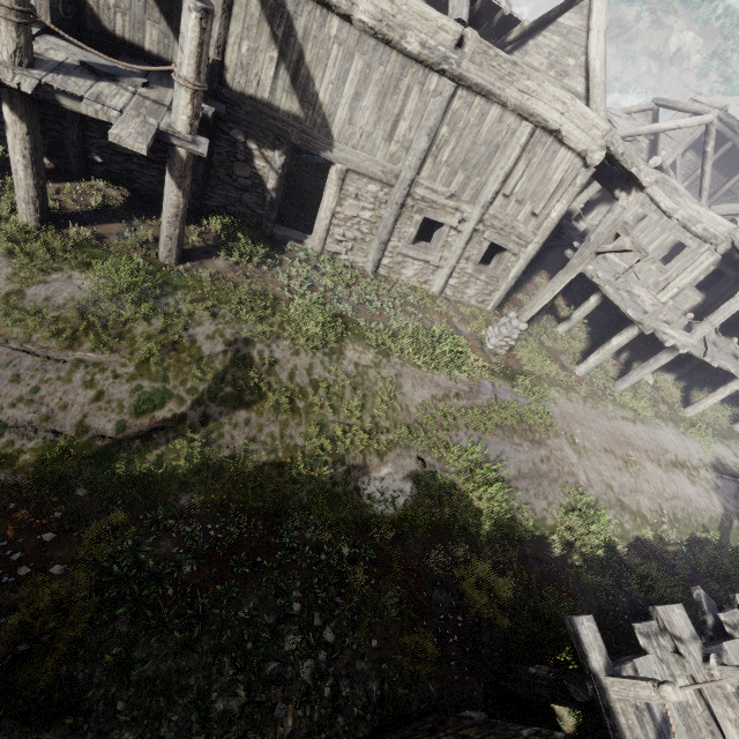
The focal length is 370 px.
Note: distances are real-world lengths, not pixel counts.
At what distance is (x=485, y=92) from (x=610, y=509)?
10.7m

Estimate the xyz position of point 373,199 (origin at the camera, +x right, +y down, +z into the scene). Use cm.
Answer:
(11, -457, 991)

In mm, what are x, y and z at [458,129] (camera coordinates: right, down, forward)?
(2185, -5851, 9023)

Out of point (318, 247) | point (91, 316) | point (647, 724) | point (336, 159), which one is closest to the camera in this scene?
point (647, 724)

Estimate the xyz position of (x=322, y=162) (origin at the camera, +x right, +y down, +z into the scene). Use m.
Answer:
(-2.01, -8.91, 15.89)

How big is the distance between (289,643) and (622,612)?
726 cm

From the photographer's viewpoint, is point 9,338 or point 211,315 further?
point 211,315

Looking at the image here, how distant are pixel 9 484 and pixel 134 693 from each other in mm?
2992

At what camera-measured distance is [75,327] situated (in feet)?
20.2

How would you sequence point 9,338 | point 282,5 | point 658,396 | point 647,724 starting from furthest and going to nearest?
point 658,396 > point 282,5 > point 9,338 > point 647,724

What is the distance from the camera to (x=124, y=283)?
270 inches

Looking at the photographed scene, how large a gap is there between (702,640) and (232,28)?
547 inches

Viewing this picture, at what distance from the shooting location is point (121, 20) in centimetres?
684

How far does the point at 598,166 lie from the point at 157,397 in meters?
14.2

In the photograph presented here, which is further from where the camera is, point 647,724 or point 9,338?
point 9,338

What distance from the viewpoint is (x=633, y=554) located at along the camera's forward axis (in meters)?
9.28

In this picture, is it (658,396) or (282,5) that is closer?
(282,5)

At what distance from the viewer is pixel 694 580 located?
9.79 meters

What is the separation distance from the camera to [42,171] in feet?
21.6

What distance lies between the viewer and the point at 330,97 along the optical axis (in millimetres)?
8188

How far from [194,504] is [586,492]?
357 inches

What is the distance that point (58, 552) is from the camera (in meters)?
4.57

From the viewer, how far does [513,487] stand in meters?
8.45
